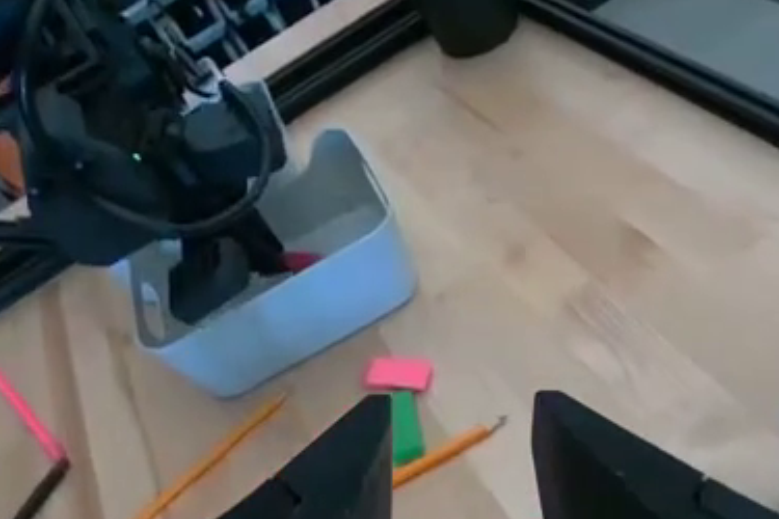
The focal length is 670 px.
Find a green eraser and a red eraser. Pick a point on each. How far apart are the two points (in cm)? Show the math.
Green eraser: at (408, 439), depth ~ 42.2 cm
Red eraser: at (395, 372), depth ~ 45.6 cm
Gap in the image plane ~ 3.9 cm
Depth gap = 45.6 - 42.2 = 3.4 cm
Distance = sqrt(gap in the image plane**2 + depth gap**2) = sqrt(3.9**2 + 3.4**2) = 5.2 cm
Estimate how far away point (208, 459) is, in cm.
46.9
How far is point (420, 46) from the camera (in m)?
0.700
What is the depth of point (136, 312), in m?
0.484
